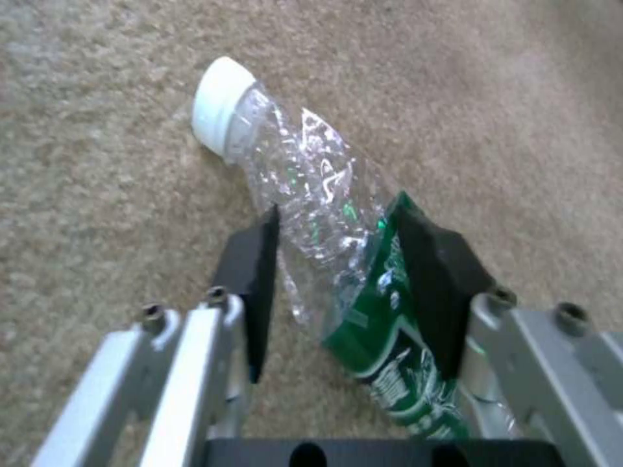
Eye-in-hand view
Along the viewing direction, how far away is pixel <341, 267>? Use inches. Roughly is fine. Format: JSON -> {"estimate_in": 5}
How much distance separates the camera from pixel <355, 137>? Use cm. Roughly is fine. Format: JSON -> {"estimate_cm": 22}
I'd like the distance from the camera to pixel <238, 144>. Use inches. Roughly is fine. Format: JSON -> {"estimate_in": 6}
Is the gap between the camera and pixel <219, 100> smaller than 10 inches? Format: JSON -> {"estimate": true}
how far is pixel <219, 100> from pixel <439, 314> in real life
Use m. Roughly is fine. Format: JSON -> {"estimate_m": 0.13}
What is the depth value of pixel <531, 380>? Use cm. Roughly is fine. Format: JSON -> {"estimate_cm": 6}
